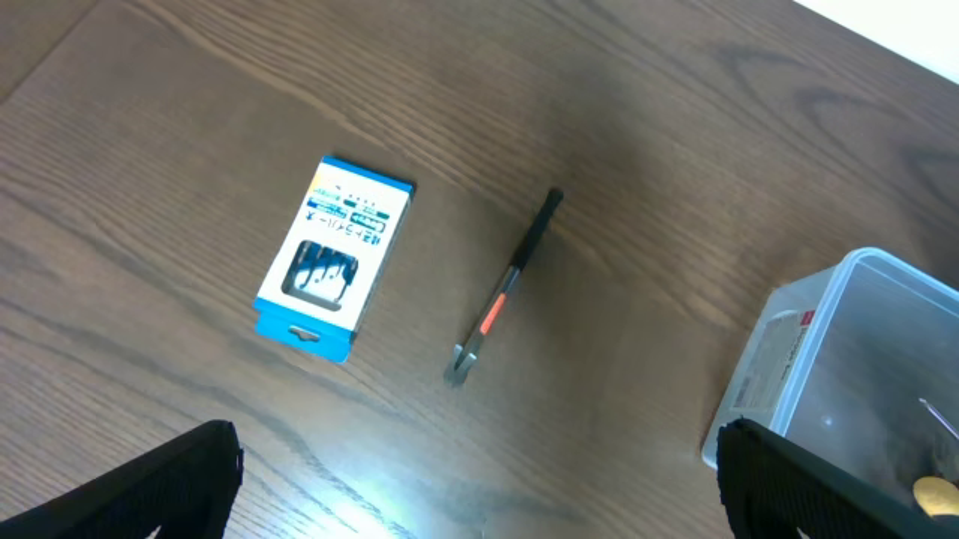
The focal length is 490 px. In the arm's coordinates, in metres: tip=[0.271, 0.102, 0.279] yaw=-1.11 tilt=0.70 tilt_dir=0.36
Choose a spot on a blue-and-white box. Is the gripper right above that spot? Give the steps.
Blue-and-white box: at (318, 286)
Going straight down, the gripper lands at: (446, 403)
Offset right in the image ≈ -0.102 m
Offset up in the image ≈ 0.086 m
Image right, in the arm's axes = (cos(yaw), sin(yaw)) = (cos(-1.11), sin(-1.11)) = (0.445, -0.896)
Image up, in the arm's axes = (-sin(yaw), cos(yaw)) = (0.896, 0.445)
Move = offset right × image right + offset up × image up = -0.102 × (0.445, -0.896) + 0.086 × (0.896, 0.445) = (0.032, 0.130) m
New position = tip + move = (0.271, 0.102) + (0.032, 0.130) = (0.303, 0.232) m
Distance to move = √(0.032² + 0.130²) = 0.134 m
Lined up (within 0.02 m)? 0.134 ≥ 0.02, so no
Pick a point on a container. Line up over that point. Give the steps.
Container: at (850, 354)
Going straight down, the gripper lands at: (446, 403)
Offset right in the image ≈ 0.341 m
Offset up in the image ≈ 0.044 m
Image right, in the arm's axes = (cos(yaw), sin(yaw)) = (cos(-1.11), sin(-1.11)) = (0.445, -0.896)
Image up, in the arm's axes = (-sin(yaw), cos(yaw)) = (0.896, 0.445)
Move = offset right × image right + offset up × image up = 0.341 × (0.445, -0.896) + 0.044 × (0.896, 0.445) = (0.191, -0.286) m
New position = tip + move = (0.271, 0.102) + (0.191, -0.286) = (0.462, -0.184) m
Distance to move = √(0.191² + (-0.286)²) = 0.344 m
Lined up to begin with (within 0.02 m)? 0.344 ≥ 0.02, so no
